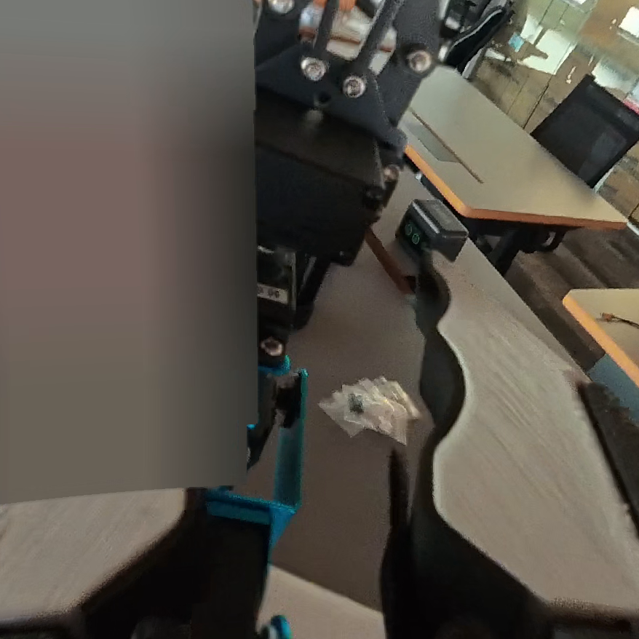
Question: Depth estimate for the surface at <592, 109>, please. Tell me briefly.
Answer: It's roughly 248.5 centimeters from the lens.

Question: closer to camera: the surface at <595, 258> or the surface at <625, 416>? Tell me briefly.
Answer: The surface at <625, 416> is the nearer one.

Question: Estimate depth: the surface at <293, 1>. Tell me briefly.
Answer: 13.5 centimeters or so.

